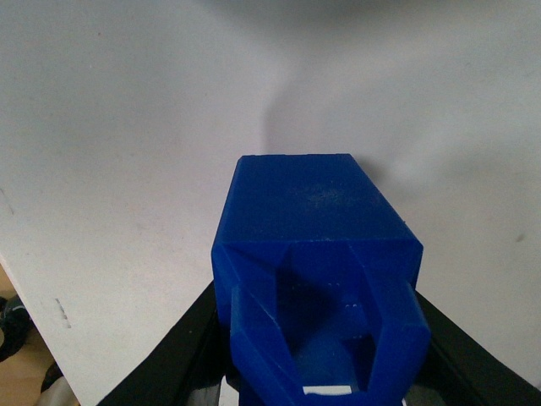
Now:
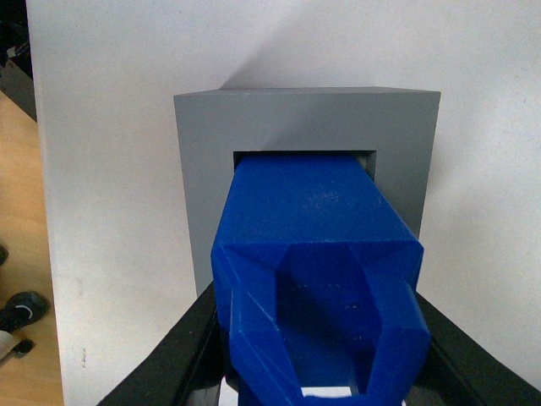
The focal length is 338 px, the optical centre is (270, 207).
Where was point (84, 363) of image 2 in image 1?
[66, 321]
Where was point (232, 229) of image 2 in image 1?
on the gripper
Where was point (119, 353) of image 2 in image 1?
[104, 290]
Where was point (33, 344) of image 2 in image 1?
hidden
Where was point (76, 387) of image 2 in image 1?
[72, 358]
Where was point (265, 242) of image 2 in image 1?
moved
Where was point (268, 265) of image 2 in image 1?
moved
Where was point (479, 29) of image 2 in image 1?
out of view
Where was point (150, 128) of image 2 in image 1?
out of view
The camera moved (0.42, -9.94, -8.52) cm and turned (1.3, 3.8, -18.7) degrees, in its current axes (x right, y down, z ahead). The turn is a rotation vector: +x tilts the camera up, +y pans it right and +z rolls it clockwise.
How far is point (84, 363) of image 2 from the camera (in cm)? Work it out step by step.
Match in image 1: (66, 321)
Lens distortion: small
With the camera's turn undone = (66, 321) rotated by (-1.3, -3.8, 18.7) degrees = (4, 256)
Shift in y = 256 - 363 = -107 px
Pixels from centre = 256 - 207 = 49 px
Depth = (focal length × move down - pixels from centre × move ahead) / shift = (338 × (-9.94) - 49 × (-8.52)) / (-107) = (-3359.72 - (-417.48)) / (-107) = -2942.24 / (-107) = 27.5 cm
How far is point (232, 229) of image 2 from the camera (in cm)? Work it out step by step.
Match in image 1: it moves with the camera, so can't triangulate
Depth ≈ 7.2 cm
